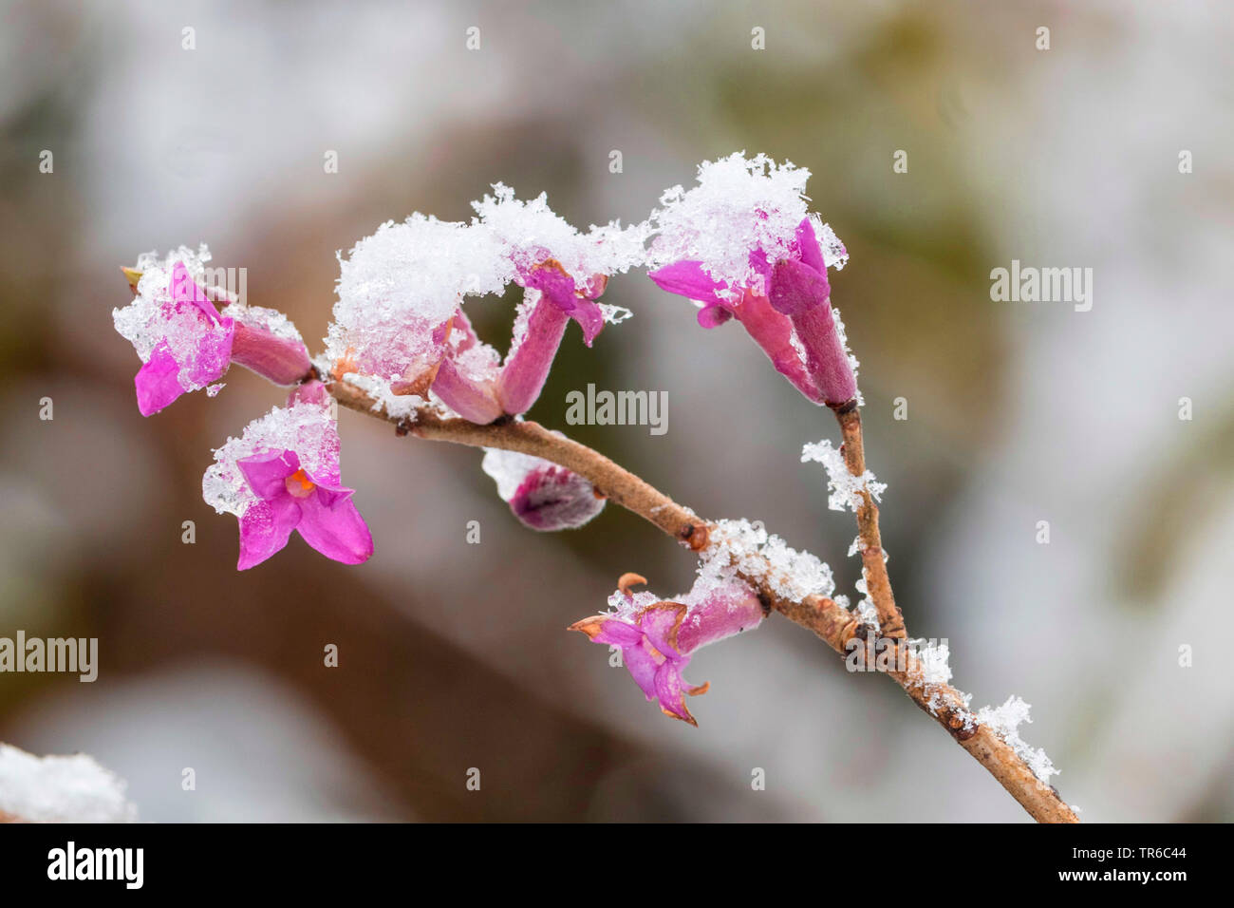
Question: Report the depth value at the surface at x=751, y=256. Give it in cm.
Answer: 9.4

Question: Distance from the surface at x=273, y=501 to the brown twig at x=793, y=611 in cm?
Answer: 4.2

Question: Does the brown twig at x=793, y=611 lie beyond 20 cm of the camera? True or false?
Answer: False.

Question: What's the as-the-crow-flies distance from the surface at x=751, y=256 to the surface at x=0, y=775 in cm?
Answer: 6.8

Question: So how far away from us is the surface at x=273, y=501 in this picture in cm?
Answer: 9.8

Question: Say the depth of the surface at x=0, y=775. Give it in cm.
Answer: 9.5

